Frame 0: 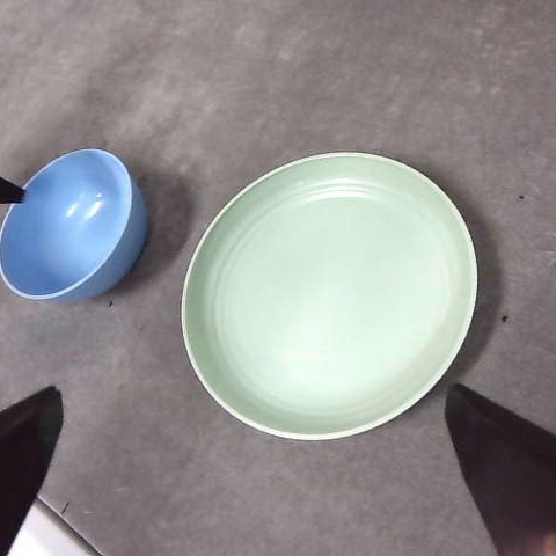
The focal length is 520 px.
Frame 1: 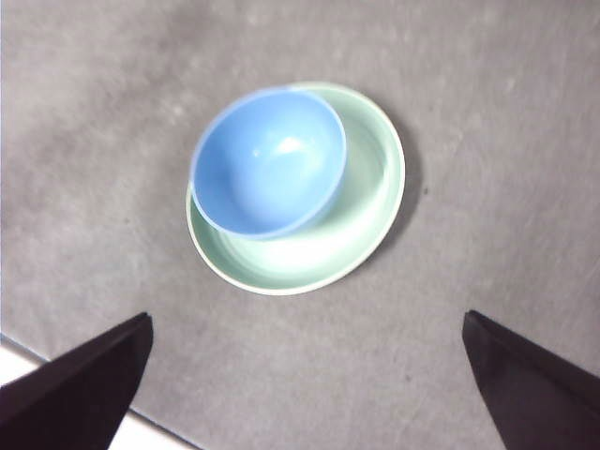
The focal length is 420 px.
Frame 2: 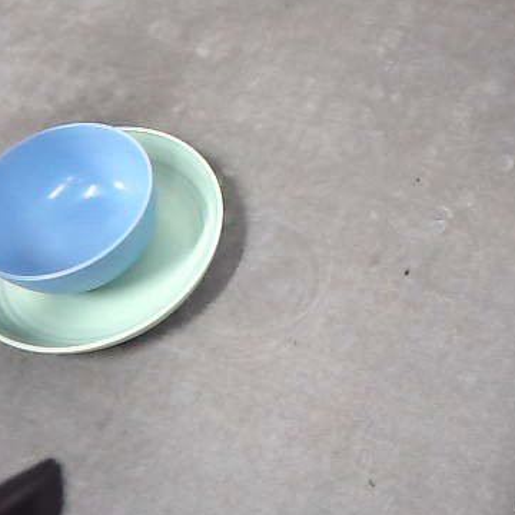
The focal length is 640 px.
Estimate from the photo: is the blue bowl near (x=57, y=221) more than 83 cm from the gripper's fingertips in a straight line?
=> no
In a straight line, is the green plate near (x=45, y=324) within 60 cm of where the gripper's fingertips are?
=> yes
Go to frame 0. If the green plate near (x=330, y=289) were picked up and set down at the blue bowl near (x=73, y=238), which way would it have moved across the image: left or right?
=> left
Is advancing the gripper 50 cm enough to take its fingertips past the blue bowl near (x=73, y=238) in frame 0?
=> yes
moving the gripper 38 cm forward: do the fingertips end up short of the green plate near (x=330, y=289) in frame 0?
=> no
